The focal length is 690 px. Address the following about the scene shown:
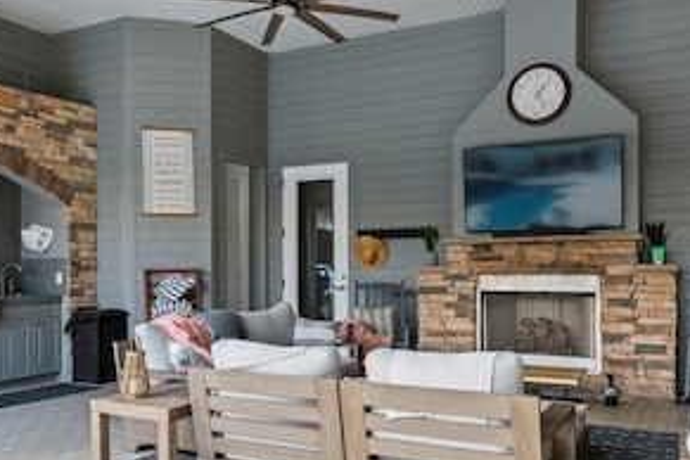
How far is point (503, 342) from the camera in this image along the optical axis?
6.96 m

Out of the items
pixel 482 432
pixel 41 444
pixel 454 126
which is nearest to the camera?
pixel 482 432

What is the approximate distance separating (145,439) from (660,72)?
18.5 feet

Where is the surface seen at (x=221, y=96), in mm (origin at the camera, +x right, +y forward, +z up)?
(-1410, 7882, 1504)

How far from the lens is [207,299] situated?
747 cm

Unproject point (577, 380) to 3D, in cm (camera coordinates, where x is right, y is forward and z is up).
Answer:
(172, 511, -113)

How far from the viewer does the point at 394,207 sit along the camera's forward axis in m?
7.94

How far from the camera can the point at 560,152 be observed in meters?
6.55

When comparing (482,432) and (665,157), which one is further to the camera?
(665,157)

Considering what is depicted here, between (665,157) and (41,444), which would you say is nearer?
(41,444)

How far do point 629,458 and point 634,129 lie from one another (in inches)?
129

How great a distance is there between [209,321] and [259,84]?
13.5 ft

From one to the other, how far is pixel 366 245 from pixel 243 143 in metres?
1.93

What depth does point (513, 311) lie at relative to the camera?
693 centimetres

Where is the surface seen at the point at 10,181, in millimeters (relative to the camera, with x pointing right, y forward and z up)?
(-3649, 7429, 517)

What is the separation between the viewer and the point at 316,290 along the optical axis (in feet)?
27.8

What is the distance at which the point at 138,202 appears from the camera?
7344 mm

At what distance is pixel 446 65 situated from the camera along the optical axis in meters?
7.75

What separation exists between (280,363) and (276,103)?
5.93 m

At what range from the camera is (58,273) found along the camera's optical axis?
23.8ft

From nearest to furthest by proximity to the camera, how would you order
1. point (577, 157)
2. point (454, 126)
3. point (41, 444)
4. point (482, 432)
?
point (482, 432) < point (41, 444) < point (577, 157) < point (454, 126)

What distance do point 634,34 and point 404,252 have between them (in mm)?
3177

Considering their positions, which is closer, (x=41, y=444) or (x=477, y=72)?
(x=41, y=444)
